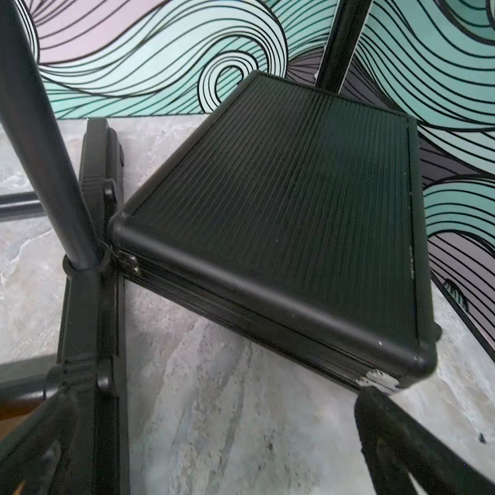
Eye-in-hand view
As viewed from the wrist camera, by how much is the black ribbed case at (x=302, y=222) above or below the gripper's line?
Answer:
0.5cm up.
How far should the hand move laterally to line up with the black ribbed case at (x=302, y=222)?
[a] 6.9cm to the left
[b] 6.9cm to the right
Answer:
b
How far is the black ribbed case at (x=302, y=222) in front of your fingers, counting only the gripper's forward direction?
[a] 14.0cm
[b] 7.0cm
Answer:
a
